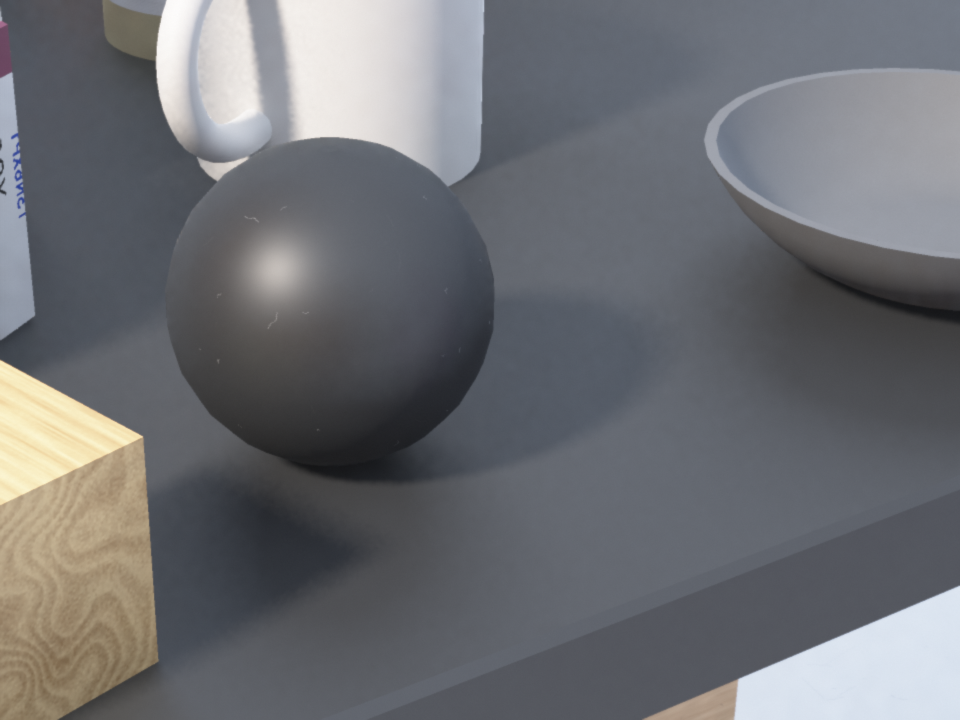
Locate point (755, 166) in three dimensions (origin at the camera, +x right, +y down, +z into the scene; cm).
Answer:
(7.1, -5.0, 52.3)

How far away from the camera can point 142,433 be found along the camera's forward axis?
0.428 m

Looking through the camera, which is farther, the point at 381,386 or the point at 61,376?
the point at 61,376

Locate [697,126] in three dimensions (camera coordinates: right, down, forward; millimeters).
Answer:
(64, -68, 590)

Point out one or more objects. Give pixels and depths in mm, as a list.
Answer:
- ball (330,301): 377 mm

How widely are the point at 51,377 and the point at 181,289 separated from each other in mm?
70

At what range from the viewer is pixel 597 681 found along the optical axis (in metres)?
0.379

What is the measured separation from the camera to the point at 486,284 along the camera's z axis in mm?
401

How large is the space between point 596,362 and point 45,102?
0.721 feet

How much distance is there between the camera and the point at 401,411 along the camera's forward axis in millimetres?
391

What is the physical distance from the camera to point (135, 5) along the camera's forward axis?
24.55 inches

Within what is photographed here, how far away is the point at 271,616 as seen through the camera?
37.1 centimetres

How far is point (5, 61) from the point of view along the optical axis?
44.2 cm

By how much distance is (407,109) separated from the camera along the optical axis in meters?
0.527

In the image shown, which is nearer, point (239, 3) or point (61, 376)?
point (61, 376)

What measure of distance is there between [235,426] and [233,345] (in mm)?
22

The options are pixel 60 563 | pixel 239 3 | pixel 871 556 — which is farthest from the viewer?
pixel 239 3

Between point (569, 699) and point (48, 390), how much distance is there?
0.112 metres
